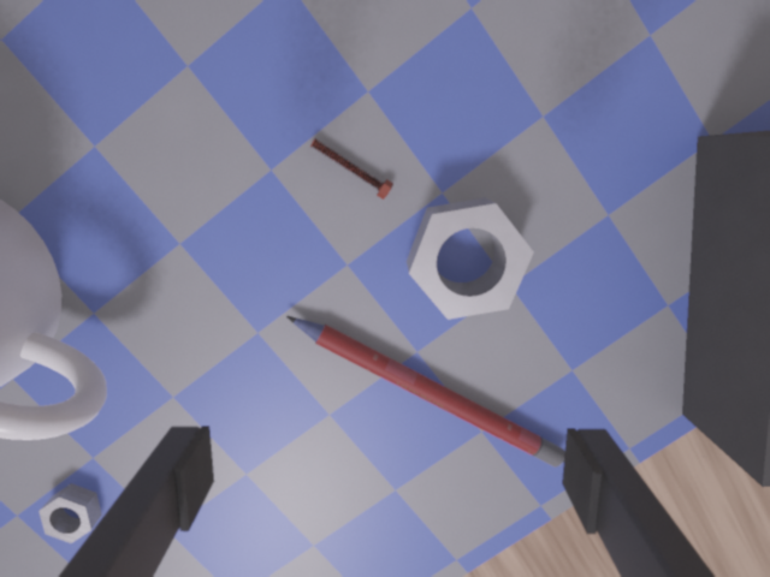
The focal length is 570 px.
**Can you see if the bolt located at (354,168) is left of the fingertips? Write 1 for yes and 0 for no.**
1

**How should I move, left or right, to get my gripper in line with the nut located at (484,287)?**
The answer is right.

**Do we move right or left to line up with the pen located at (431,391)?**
It's right for the pen located at (431,391).

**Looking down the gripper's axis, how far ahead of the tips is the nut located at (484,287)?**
8.8 centimetres along the approach axis.

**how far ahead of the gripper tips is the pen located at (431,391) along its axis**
That'd be 9.3 centimetres.

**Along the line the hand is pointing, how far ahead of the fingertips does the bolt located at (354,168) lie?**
About 9.6 centimetres, forward only.

